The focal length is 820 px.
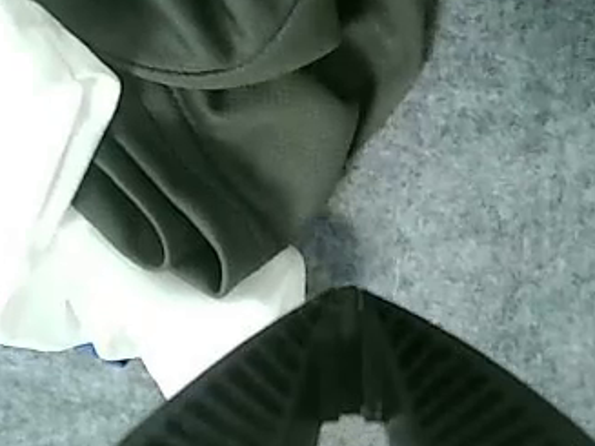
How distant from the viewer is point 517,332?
21.4 cm

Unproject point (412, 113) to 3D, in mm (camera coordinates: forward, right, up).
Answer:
(205, 29, 28)

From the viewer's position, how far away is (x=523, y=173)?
0.202m

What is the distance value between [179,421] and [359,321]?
0.109ft

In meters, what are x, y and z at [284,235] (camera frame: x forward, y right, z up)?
(0.202, -0.003, -0.003)

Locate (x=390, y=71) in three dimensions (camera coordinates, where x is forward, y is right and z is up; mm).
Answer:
(199, 23, 37)

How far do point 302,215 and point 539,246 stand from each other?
6.1 centimetres

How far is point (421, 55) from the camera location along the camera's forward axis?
200 millimetres

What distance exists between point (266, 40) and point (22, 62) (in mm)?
47

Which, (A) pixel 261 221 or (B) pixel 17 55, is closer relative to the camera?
(B) pixel 17 55

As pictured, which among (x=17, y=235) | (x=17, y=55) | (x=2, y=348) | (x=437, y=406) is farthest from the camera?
(x=2, y=348)

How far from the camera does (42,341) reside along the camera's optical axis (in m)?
0.210

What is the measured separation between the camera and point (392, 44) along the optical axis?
19.5cm

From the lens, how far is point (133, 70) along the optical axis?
176 millimetres

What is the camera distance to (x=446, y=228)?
21.2cm

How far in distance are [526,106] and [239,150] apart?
0.233 ft

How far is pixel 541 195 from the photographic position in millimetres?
203

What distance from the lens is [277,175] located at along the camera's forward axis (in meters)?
0.198

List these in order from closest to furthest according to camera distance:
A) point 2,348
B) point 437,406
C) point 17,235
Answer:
point 437,406, point 17,235, point 2,348

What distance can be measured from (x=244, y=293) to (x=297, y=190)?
0.028m

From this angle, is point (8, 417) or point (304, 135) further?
point (8, 417)

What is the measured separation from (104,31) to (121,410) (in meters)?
0.127

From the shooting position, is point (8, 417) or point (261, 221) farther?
point (8, 417)
